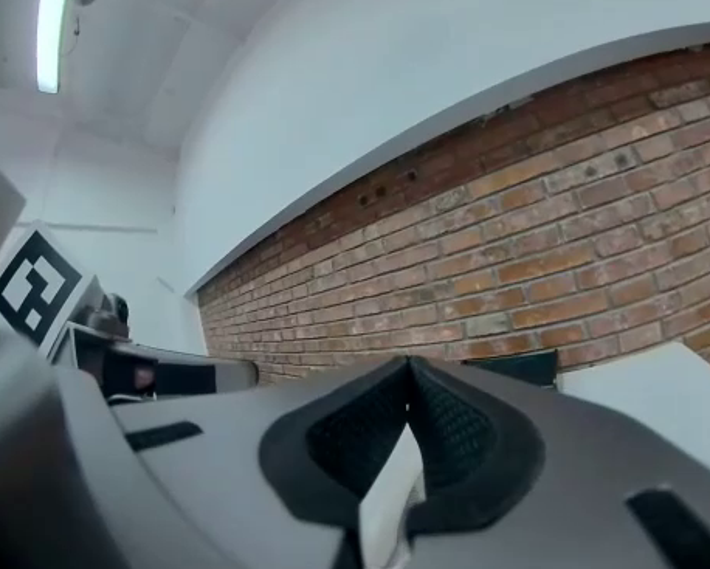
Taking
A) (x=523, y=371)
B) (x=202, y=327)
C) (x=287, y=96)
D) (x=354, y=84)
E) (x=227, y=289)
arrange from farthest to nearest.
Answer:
(x=202, y=327) > (x=227, y=289) > (x=287, y=96) > (x=354, y=84) > (x=523, y=371)

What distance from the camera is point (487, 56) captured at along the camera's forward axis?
31.6 centimetres

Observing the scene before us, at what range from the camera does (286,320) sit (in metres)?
1.153

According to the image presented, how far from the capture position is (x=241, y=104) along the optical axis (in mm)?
1120

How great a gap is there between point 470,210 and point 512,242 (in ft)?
0.456

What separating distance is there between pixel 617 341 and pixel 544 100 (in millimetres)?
633

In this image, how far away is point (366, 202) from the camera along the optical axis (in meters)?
0.758

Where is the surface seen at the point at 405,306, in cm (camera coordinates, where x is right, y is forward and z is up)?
(15.0, 70.2, -6.8)

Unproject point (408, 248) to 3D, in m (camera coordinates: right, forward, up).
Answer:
(0.156, 0.672, 0.104)

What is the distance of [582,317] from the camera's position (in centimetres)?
38.5

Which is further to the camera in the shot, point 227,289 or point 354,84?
point 227,289

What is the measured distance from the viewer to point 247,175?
1031 mm

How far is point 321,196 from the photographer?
30.77 inches

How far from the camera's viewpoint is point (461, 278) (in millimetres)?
575

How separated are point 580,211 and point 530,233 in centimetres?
13.1

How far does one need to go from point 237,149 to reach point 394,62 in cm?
98.8

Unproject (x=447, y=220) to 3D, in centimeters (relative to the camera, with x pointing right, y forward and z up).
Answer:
(24.7, 58.1, 17.0)

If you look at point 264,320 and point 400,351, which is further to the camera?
point 264,320

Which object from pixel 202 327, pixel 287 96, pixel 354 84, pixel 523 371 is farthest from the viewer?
pixel 202 327

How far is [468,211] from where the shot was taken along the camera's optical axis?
0.537 metres

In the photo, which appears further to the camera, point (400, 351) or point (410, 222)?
point (400, 351)

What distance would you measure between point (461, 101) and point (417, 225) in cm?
35.3

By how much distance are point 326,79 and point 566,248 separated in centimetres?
92.4
